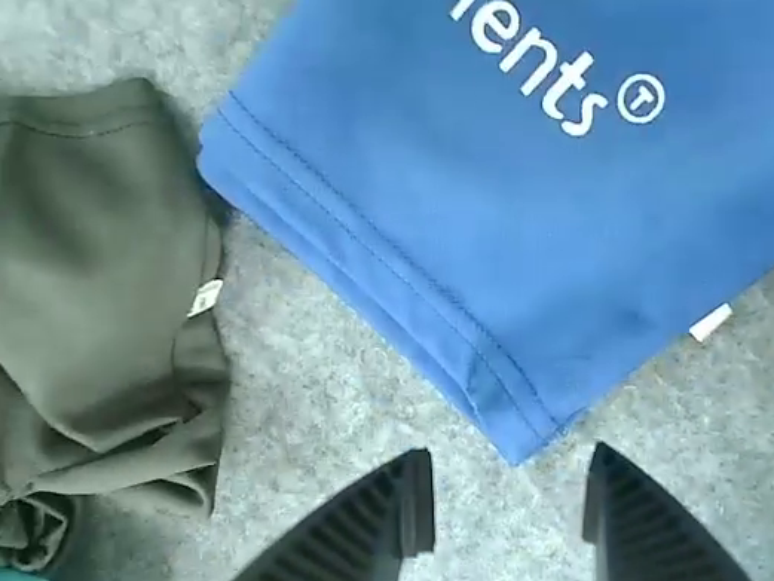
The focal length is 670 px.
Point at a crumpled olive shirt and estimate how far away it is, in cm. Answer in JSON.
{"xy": [104, 284], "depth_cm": 18.3}
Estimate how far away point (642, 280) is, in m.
0.197
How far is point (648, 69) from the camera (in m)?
0.184
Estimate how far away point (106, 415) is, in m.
0.201
